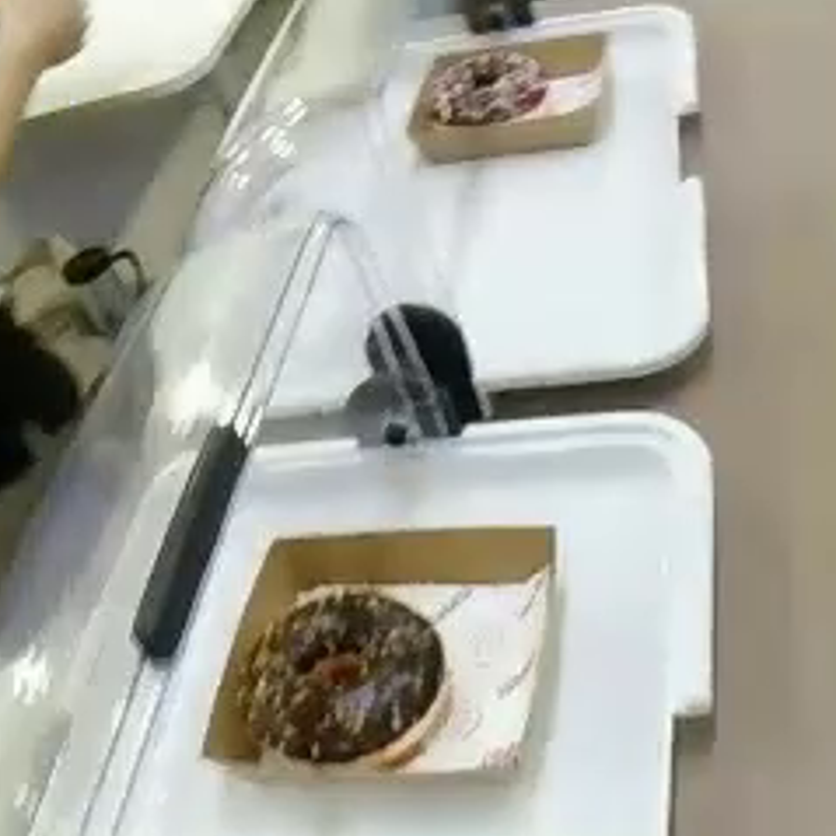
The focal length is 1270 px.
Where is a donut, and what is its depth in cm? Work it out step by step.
Location: (344, 683)
Edge pixels: (246, 671), (445, 682)
Apparent size = sqrt((445 - 246)^2 + (682 - 671)^2) = 199 px
Actual size: about 8.8 cm
Depth = focal length * actual size / apparent size = 1270 * 8.8 / 199 = 56.2 cm
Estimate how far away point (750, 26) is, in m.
0.952
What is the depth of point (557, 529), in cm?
57.7
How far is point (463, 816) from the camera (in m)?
0.510
